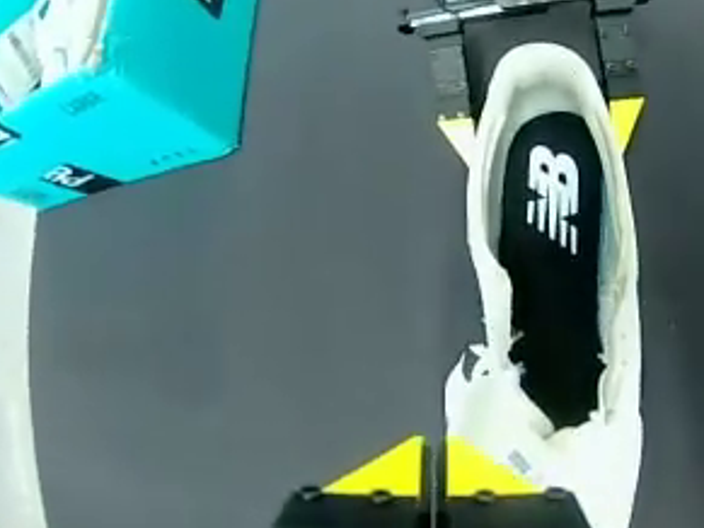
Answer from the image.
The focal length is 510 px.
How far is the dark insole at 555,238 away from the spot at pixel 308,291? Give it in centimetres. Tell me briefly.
The distance separating the dark insole at 555,238 and the spot at pixel 308,291 is roughly 16.9cm.
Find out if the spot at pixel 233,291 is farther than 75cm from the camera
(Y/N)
N
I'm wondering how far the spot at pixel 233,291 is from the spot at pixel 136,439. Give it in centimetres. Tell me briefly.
From the spot at pixel 136,439 to the spot at pixel 233,291 it is 16.2cm.
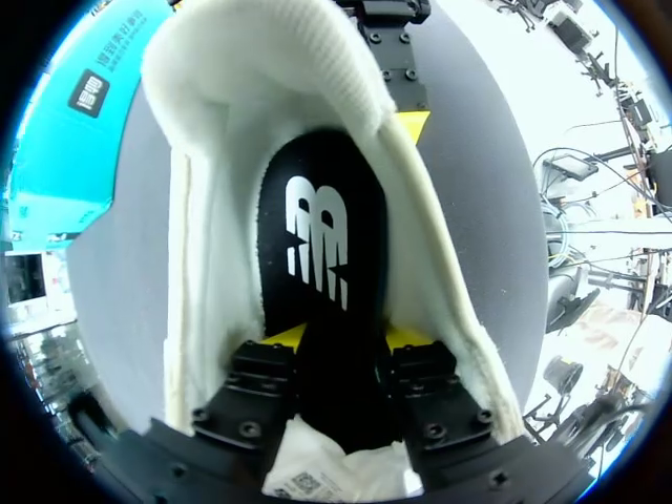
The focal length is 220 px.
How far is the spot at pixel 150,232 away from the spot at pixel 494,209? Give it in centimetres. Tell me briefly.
The distance separating the spot at pixel 150,232 and the spot at pixel 494,209 is roughly 27.2cm.
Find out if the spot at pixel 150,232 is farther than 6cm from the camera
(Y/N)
Y
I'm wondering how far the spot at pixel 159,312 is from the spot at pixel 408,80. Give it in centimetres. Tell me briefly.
From the spot at pixel 408,80 to the spot at pixel 159,312 it is 23.9cm.
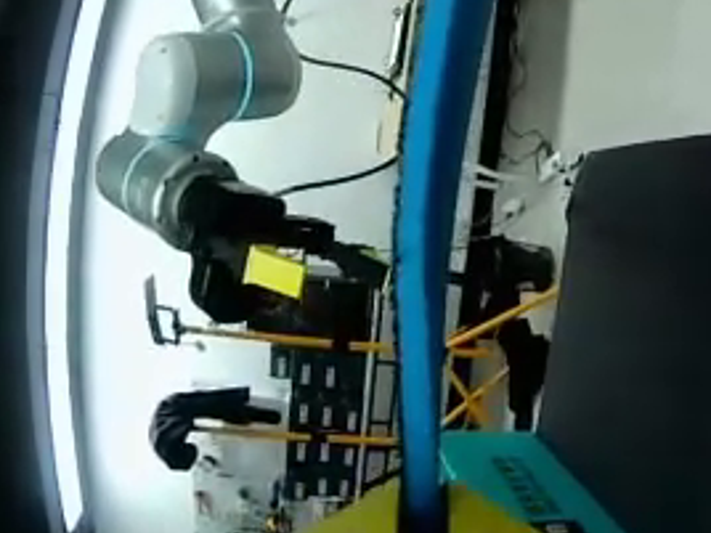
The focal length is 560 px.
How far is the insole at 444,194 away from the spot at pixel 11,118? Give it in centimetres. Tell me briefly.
The distance separating the insole at 444,194 and the spot at pixel 11,118 is roughly 333.6cm.
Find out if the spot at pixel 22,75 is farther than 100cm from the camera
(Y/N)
Y
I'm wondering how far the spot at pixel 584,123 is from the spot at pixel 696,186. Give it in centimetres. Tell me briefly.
From the spot at pixel 696,186 to the spot at pixel 584,123 it is 197.8cm.
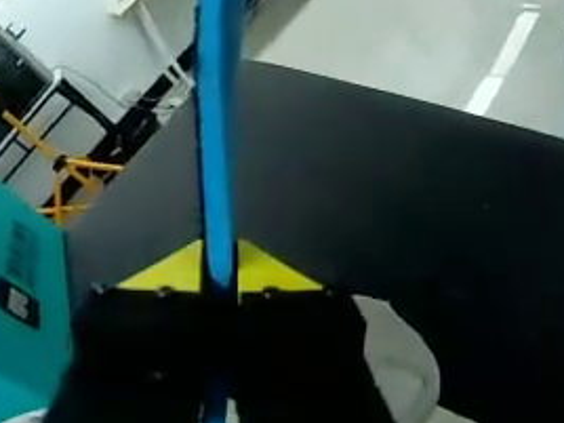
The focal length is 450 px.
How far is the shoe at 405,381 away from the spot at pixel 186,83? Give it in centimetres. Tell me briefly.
The distance separating the shoe at 405,381 and the spot at pixel 186,83 is roughly 310.6cm.
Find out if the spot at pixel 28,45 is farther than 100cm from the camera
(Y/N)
Y
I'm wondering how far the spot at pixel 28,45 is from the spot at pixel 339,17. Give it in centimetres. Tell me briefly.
From the spot at pixel 339,17 to the spot at pixel 28,45 it is 203.7cm.
